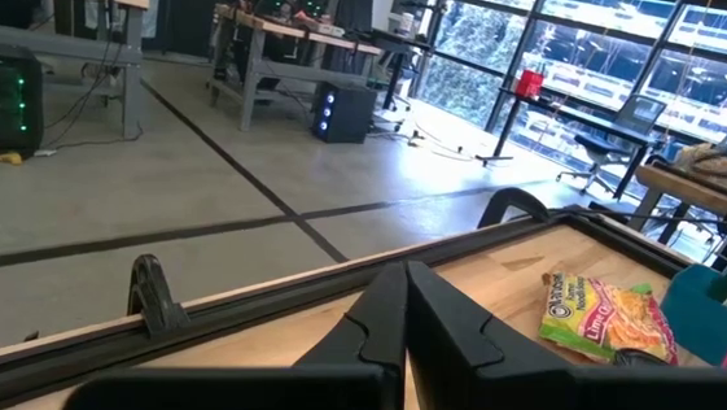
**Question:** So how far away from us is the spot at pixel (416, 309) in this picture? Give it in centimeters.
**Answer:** The camera is 8.5 cm from the spot at pixel (416, 309).

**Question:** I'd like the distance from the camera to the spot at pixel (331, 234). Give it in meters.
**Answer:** About 2.332 m from the camera.

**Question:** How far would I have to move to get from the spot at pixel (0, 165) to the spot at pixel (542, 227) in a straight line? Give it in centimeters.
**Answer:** Best guess: 254.1 cm.

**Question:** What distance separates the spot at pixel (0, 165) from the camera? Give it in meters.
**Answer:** 2.100 m from the camera.

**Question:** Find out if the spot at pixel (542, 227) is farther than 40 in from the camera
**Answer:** no

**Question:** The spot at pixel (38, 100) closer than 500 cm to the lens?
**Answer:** yes

